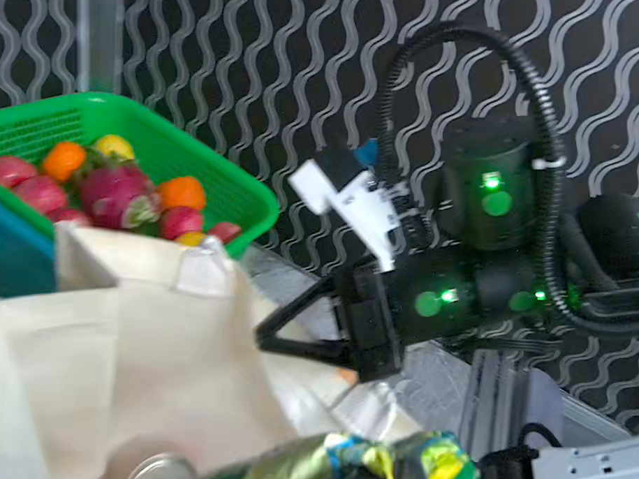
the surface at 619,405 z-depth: 68.0 cm
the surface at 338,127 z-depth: 67.7 cm
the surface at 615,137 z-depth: 50.8 cm
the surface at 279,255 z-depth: 85.9 cm
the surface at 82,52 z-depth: 78.8 cm
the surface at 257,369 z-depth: 35.9 cm
